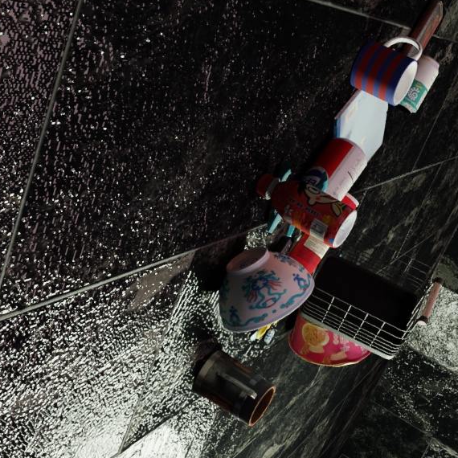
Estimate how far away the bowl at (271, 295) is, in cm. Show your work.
Edge pixels: (219, 289), (312, 289)
Real size ≈ 13.2 cm
Apparent size = 312 - 219 = 93 px
Focal length ≈ 740 px
Depth = focal length × real size / apparent size = 740 × 13.2 / 93 = 105.0 cm
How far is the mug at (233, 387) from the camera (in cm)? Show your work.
Edge pixels: (197, 365), (267, 408)
Real size ≈ 13.1 cm
Apparent size = √((267 - 197)² + (408 - 365)²) = 82 px
Depth = focal length × real size / apparent size = 740 × 13.1 / 82 = 118.2 cm
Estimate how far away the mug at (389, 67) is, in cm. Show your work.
Edge pixels: (408, 37), (379, 99)
Real size ≈ 10.5 cm
Apparent size = √((408 - 379)² + (99 - 37)²) = 68 px
Depth = focal length × real size / apparent size = 740 × 10.5 / 68 = 114.3 cm
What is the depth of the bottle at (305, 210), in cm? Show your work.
Edge pixels: (258, 179), (350, 232)
Real size ≈ 14.2 cm
Apparent size = √((350 - 258)² + (232 - 179)²) = 106 px
Depth = focal length × real size / apparent size = 740 × 14.2 / 106 = 99.1 cm
